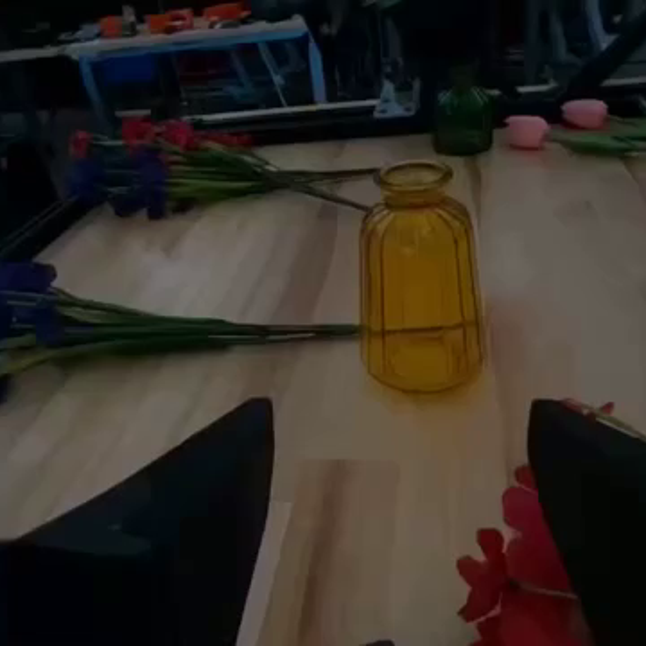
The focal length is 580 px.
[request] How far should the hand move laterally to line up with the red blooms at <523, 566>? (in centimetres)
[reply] Should be 5.2 cm right.
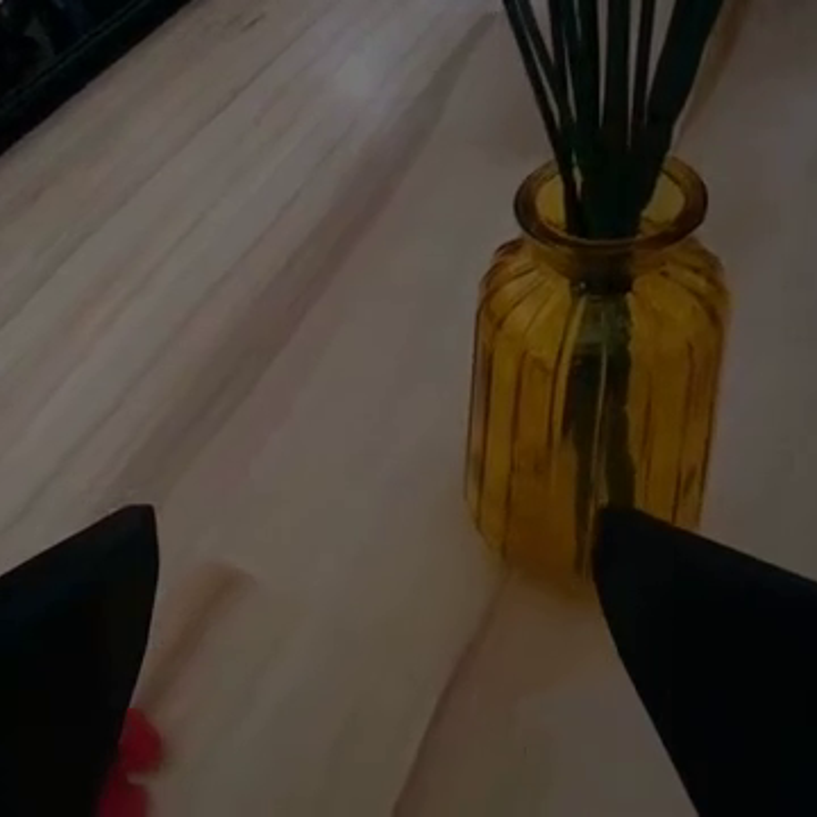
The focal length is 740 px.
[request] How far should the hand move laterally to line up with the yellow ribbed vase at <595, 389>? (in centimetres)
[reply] Should be 5.4 cm right.
